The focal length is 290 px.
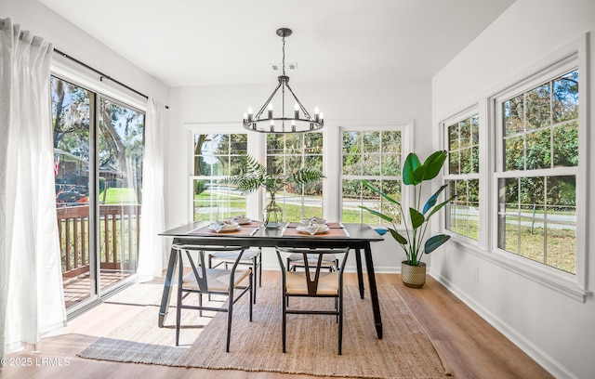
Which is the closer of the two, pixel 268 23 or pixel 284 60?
pixel 268 23

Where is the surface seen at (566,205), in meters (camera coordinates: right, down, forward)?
(1.79, 0.11, 1.95)

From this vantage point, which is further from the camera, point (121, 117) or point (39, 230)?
point (121, 117)

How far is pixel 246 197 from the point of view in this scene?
13.9 ft

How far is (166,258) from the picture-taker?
4.08 metres

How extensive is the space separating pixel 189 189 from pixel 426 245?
10.7ft

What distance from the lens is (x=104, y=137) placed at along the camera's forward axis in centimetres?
314

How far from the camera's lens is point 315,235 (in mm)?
2467

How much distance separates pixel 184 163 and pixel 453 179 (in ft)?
11.7

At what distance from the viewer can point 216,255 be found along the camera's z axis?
9.78 ft

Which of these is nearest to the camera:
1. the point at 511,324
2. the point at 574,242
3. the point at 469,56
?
the point at 574,242

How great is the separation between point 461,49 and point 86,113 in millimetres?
3900

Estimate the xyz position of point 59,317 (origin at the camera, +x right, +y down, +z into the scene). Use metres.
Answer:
(-1.87, 1.00, 2.31)

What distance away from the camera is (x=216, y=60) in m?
3.40

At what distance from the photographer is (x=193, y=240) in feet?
8.09

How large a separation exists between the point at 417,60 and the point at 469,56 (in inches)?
21.7

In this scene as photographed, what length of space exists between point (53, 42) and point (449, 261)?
4.44 m

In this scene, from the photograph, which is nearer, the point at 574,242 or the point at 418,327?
the point at 574,242

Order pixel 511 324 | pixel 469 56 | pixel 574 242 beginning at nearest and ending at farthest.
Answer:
1. pixel 574 242
2. pixel 511 324
3. pixel 469 56

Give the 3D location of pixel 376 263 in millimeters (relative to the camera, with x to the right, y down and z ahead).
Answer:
(1087, 1011, 4016)

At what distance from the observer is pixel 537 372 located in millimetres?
1892

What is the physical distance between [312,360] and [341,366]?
20 centimetres

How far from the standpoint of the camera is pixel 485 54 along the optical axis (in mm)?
2723
